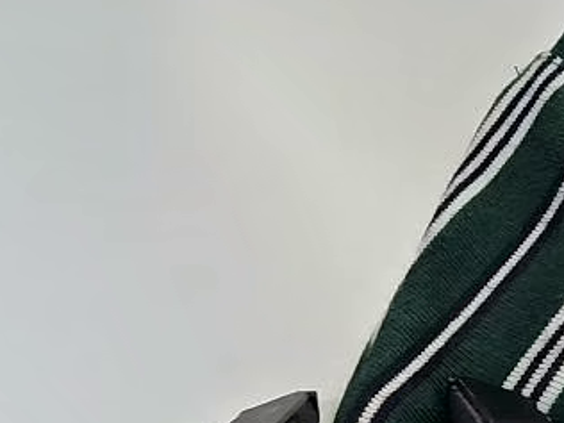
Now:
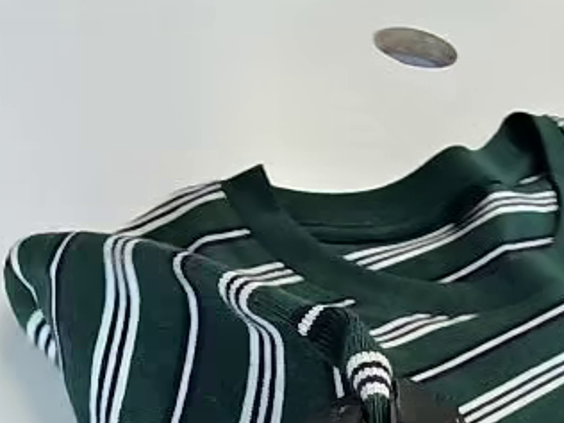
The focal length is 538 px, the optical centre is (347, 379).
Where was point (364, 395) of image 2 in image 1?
moved
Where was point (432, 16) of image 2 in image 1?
out of view
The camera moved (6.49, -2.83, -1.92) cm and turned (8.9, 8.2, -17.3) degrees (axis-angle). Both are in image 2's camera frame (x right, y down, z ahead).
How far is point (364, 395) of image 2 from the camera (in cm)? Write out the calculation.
In image 1: it moved, so can't triangulate
Depth ≈ 9.3 cm
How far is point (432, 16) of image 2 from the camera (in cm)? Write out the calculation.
In image 1: out of view, so can't triangulate
Depth ≈ 37.8 cm
